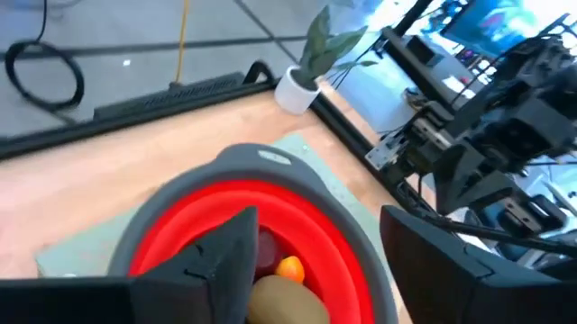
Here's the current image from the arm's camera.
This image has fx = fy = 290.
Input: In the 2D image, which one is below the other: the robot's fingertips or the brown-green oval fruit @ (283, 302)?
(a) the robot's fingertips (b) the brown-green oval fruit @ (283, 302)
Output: b
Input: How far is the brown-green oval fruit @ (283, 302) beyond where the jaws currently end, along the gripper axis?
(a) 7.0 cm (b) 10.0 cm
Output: a
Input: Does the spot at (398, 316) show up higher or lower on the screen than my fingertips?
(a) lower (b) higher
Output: a
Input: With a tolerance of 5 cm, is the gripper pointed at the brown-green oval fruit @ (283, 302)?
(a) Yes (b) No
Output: b
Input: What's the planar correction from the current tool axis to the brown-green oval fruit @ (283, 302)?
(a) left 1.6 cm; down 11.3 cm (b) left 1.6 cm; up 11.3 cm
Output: a
